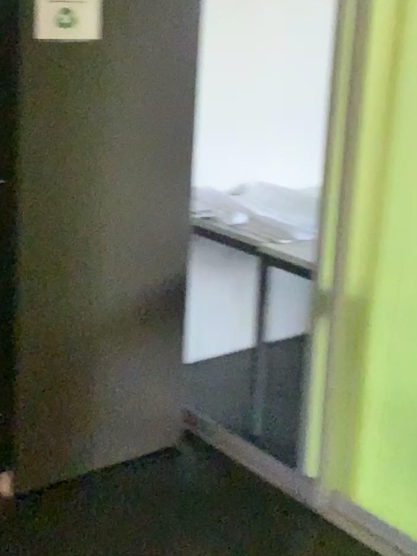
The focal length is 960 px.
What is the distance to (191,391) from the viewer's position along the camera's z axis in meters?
4.21

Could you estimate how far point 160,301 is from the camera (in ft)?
10.9

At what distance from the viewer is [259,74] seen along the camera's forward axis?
4.16 metres

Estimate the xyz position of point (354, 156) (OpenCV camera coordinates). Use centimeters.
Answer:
(43, -36, 281)

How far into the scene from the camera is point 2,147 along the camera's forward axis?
9.03 feet

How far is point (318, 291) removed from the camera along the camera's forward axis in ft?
9.76

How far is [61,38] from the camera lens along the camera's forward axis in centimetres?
277

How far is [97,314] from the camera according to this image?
10.3 ft

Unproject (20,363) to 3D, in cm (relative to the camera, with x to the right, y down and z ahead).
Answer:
(-59, 27, 300)

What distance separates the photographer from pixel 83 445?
3272 mm

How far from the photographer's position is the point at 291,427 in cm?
379

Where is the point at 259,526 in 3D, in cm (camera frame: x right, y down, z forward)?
(15, 75, 304)
